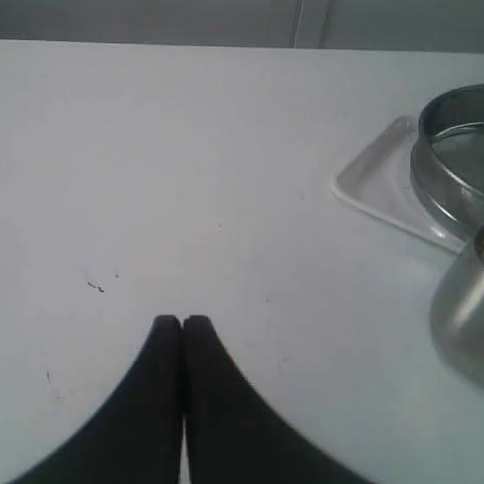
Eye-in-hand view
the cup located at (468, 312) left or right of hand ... right
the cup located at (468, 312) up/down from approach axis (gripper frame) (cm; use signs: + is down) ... 7.2
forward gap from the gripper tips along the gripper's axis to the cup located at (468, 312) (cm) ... 13.8
